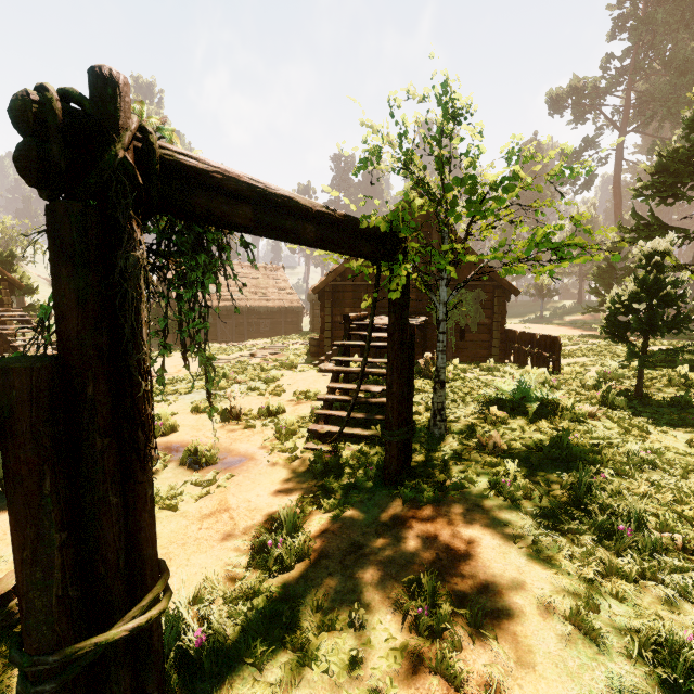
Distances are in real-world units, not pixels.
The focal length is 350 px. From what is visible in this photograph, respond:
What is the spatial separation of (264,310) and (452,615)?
32.5m

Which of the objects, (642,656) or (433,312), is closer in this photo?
(642,656)

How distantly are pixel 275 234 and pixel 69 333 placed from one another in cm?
165

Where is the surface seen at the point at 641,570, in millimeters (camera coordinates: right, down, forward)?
(2486, 1891, 2930)

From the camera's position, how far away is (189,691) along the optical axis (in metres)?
2.41

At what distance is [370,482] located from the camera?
4.97m

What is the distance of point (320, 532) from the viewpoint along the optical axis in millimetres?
3930

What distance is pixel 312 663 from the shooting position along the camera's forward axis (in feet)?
8.13

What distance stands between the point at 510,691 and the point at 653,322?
7855 mm

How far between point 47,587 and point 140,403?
901 mm

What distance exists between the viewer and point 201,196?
225 centimetres

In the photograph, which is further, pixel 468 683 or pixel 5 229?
pixel 5 229

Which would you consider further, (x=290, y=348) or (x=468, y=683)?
(x=290, y=348)

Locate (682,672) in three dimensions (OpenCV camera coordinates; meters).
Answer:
(2.01, 1.96, 2.08)

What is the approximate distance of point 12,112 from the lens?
1.55 meters

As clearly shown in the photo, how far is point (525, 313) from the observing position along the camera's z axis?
45000 millimetres

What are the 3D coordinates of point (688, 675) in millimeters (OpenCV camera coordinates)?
(2192, 2108, 2230)

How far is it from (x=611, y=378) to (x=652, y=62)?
135 ft

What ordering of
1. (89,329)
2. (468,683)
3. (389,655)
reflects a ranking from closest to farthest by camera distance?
(89,329) < (468,683) < (389,655)

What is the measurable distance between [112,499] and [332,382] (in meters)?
5.49

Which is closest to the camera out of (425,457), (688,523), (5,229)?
(688,523)

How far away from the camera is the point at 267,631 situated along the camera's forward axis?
110 inches

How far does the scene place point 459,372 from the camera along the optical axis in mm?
9695
